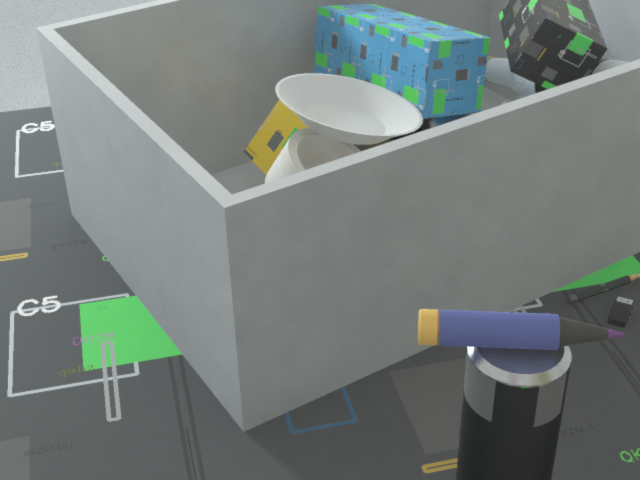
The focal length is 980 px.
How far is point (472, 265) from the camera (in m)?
0.870
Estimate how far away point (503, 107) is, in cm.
80.6
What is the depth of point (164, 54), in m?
1.044
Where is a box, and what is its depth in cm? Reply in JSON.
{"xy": [404, 56], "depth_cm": 97.5}
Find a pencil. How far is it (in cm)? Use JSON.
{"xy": [601, 288], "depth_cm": 95.0}
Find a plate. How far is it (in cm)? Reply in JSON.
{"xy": [348, 108], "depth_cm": 96.8}
